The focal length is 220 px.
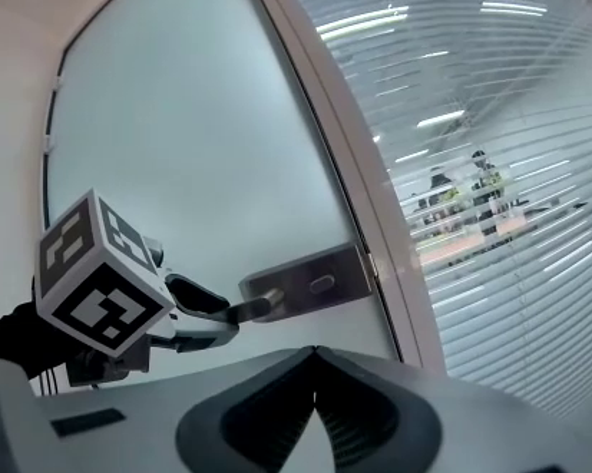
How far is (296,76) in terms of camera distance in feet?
0.961

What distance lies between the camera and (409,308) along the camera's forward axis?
0.232 m

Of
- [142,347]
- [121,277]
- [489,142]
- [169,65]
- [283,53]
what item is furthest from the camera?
[169,65]

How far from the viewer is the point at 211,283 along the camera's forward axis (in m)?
0.341

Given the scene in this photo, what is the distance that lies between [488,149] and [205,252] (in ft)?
1.496

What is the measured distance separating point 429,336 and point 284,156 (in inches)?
12.28

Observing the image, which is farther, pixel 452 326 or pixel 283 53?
pixel 283 53

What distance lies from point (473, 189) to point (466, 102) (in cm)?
13.6

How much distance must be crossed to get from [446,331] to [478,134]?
284mm

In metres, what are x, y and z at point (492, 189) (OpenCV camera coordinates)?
(0.267, -0.066, 0.225)

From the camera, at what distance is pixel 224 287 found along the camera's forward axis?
1.101ft

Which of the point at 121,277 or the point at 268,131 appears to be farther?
the point at 268,131

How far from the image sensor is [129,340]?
0.123m

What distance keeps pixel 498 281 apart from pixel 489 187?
5.25 inches

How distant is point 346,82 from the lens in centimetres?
24.4

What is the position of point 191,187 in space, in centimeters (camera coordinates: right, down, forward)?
(-17.7, -8.3, 34.8)

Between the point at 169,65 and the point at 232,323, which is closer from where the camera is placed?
the point at 232,323

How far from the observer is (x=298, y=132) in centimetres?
29.7

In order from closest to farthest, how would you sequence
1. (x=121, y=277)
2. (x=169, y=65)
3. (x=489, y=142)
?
(x=121, y=277)
(x=489, y=142)
(x=169, y=65)

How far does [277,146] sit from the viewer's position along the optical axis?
307 mm

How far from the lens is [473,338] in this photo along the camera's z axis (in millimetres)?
229

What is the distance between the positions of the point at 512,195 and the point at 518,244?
71mm

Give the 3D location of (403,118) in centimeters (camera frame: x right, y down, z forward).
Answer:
(14.2, -16.1, 25.0)
